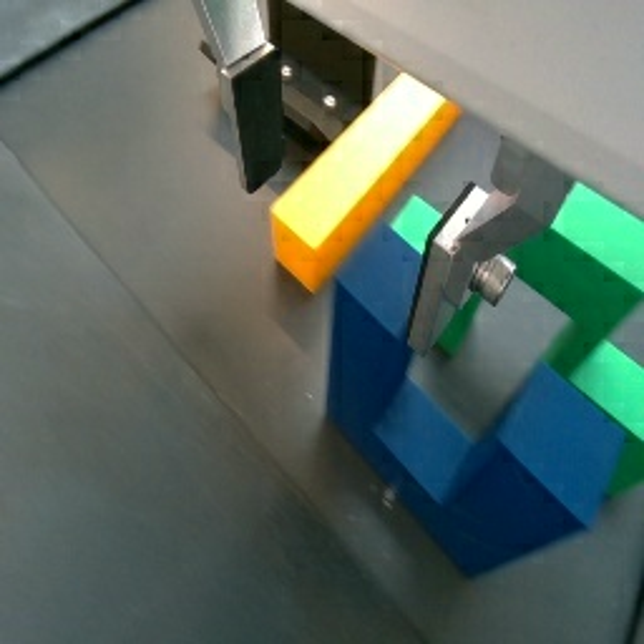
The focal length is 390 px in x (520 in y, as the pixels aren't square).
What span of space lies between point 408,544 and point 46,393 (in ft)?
0.587

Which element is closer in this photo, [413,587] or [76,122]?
[413,587]

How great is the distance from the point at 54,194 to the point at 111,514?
0.240m

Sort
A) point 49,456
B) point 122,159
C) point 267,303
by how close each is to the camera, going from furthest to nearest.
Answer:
point 122,159, point 267,303, point 49,456

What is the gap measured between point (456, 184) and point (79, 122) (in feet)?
1.055

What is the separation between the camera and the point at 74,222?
29.0 centimetres

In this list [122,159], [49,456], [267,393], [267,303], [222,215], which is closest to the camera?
[49,456]

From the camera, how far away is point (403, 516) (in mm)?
209

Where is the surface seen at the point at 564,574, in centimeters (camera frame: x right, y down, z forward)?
(12.8, 9.7, 19.8)

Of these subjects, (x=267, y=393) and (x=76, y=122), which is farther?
(x=76, y=122)

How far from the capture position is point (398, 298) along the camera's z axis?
0.145 m

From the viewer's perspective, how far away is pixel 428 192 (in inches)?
12.05

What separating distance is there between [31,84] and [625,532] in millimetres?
515

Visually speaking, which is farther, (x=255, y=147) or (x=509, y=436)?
(x=255, y=147)

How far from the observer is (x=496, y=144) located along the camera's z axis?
12.96 inches

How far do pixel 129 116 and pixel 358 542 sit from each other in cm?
31.8

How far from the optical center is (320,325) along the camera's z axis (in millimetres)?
256

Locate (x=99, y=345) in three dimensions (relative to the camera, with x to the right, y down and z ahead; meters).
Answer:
(-0.112, 0.009, 0.203)

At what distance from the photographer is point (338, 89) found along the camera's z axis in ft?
1.135

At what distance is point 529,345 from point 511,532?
0.135 metres

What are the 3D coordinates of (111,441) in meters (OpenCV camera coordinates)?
(-0.086, 0.038, 0.166)

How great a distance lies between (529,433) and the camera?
0.406 ft

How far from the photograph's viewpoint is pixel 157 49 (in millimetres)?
381
